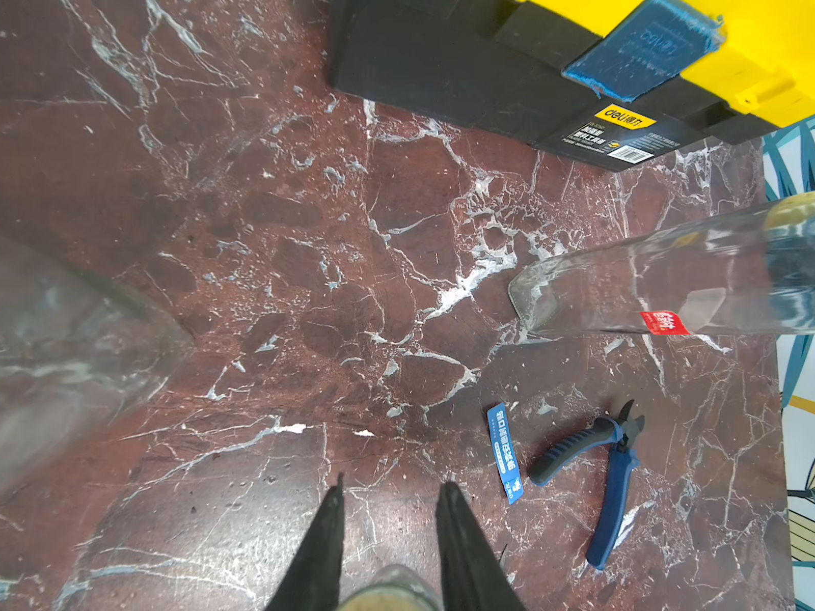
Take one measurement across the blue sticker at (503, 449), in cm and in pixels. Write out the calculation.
True span: about 8.0 cm
Edge pixels: (494, 407), (515, 501)
Span in the image = sqrt((515 - 494)^2 + (501 - 407)^2) = 96 px
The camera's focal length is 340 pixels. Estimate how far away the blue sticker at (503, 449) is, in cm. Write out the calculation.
Depth = focal length * true span / span in the image = 340 * 8.0 / 96 = 28.3 cm
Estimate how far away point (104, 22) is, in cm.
21.1
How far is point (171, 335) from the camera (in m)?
0.214
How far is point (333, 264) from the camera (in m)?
0.257
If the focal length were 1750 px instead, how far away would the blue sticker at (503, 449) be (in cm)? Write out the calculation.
Depth = focal length * true span / span in the image = 1750 * 8.0 / 96 = 145.8 cm
